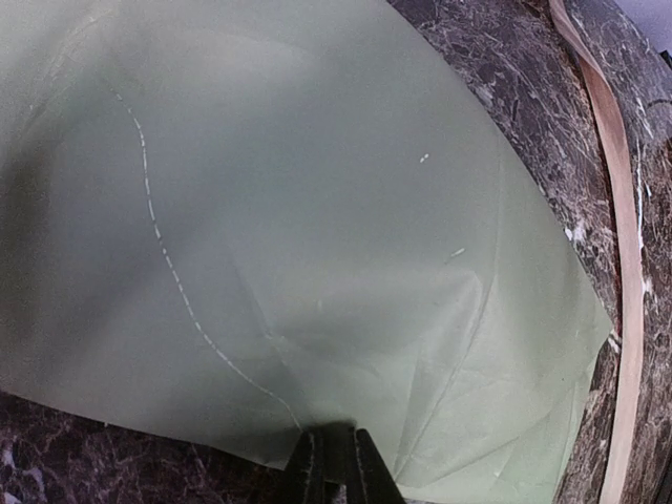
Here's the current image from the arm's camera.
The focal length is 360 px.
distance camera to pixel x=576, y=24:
212mm
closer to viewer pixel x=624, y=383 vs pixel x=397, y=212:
pixel x=397, y=212
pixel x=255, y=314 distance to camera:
87mm
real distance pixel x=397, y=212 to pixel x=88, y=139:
92mm
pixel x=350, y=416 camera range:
91mm
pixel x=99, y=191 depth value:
81mm
